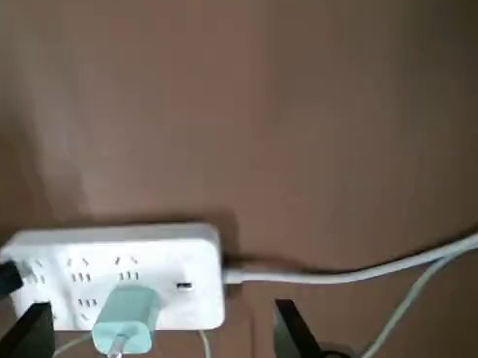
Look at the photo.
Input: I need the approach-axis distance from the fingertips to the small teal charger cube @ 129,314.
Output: Around 4 in to go.
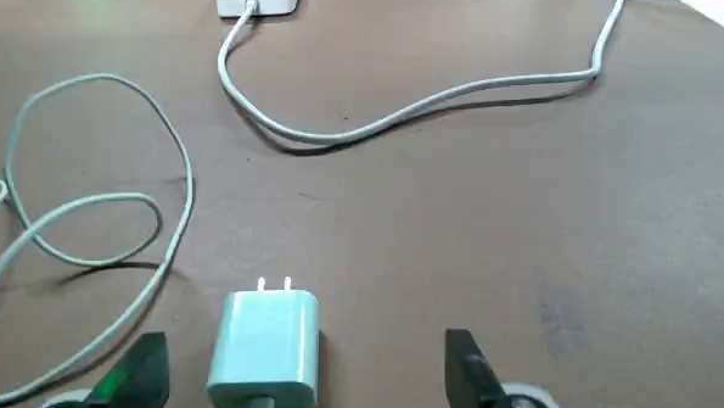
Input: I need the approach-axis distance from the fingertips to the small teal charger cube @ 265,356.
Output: Around 1 in to go.
